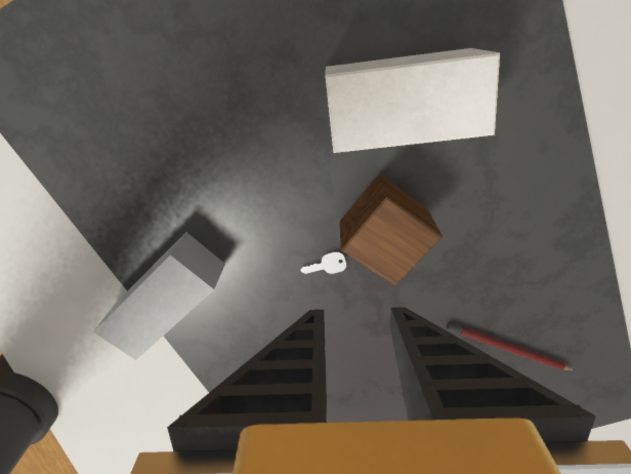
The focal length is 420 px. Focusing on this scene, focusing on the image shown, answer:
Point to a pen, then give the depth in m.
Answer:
(506,346), 0.384 m

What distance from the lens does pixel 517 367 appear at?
1.327 feet

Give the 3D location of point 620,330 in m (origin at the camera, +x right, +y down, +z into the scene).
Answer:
(0.279, 0.086, 0.381)

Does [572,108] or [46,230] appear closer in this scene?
[572,108]

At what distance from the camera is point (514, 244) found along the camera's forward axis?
34.4 centimetres

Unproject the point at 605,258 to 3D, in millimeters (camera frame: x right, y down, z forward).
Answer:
(243, 17, 347)

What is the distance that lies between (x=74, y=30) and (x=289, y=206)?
19.1 centimetres

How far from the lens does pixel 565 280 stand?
1.175ft

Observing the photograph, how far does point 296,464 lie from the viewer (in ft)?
0.22

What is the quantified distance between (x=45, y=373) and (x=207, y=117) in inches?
12.84

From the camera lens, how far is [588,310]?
1.219 feet

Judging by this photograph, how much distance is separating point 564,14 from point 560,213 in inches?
5.70

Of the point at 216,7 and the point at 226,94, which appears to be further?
the point at 226,94

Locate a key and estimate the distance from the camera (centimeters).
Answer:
(328, 263), 35.3 centimeters

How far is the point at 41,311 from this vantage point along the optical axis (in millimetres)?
392

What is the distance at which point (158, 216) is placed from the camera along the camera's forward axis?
342 millimetres

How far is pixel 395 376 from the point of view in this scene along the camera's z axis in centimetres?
41.4

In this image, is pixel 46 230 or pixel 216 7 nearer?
pixel 216 7

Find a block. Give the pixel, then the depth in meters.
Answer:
(413,99), 0.240 meters

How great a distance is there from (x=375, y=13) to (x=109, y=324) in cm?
31.2
